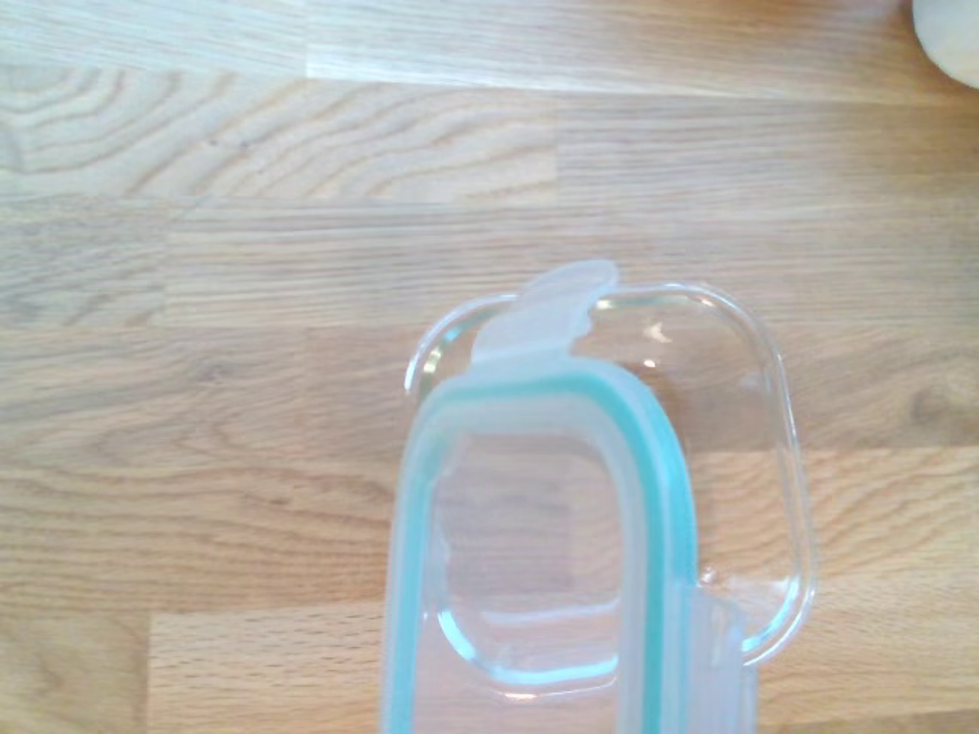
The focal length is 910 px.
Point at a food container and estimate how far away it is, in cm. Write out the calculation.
Pixel: (603, 549)
Edge pixels: (398, 496), (805, 496)
Size in pixels = 805 - 398 = 407 px
Physical size ≈ 16.0 cm
Depth = focal length * physical size / size in pixels = 910 * 16.0 / 407 = 35.8 cm
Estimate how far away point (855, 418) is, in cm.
37.5
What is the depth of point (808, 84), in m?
0.404
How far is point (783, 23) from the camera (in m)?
0.408
